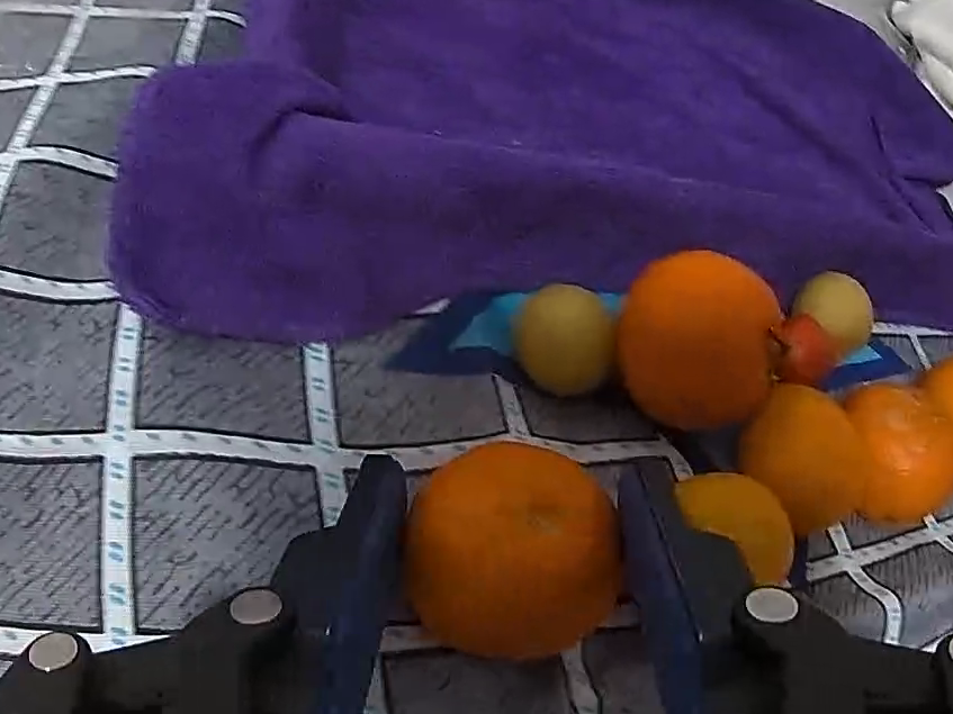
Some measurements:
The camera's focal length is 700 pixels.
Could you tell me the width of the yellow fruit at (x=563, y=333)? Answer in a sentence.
The breadth of the yellow fruit at (x=563, y=333) is about 2.3 cm.
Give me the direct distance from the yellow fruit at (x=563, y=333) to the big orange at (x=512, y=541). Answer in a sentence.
Measured in 3D, the distance from the yellow fruit at (x=563, y=333) to the big orange at (x=512, y=541) is 6.5 cm.
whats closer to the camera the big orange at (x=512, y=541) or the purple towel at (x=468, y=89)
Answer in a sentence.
Between the big orange at (x=512, y=541) and the purple towel at (x=468, y=89), the one closer to the camera is the big orange.
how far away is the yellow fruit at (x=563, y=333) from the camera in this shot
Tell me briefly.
The depth of the yellow fruit at (x=563, y=333) is 15.5 cm.
